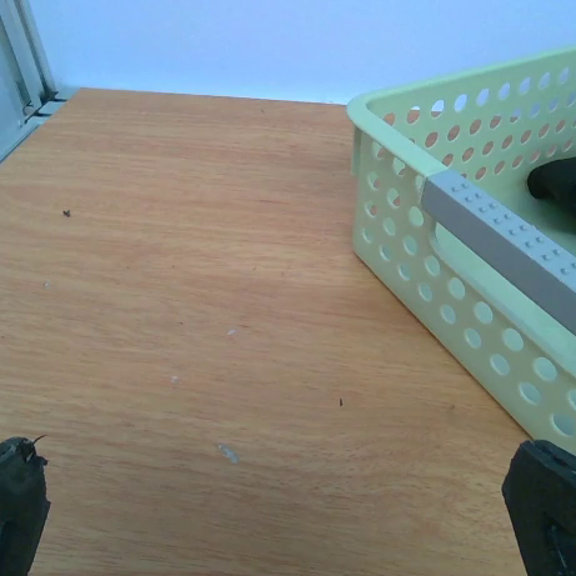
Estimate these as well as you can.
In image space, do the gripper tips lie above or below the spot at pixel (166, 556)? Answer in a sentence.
The gripper tips appear above the spot at pixel (166, 556) in the frame.
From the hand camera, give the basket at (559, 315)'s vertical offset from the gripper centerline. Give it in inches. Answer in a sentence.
In the gripper's frame, the basket sits relative to its pointing line, up or down, at 0.2 in up.
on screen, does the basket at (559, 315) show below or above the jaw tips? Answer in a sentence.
In the image, the basket at (559, 315) is above the jaw tips.
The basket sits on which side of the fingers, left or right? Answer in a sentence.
In the photo, the basket is found to the right of the gripper.
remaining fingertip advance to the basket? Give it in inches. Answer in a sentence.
The basket lies ahead of the gripper tips, along the gripper axis, by 2.1 in.
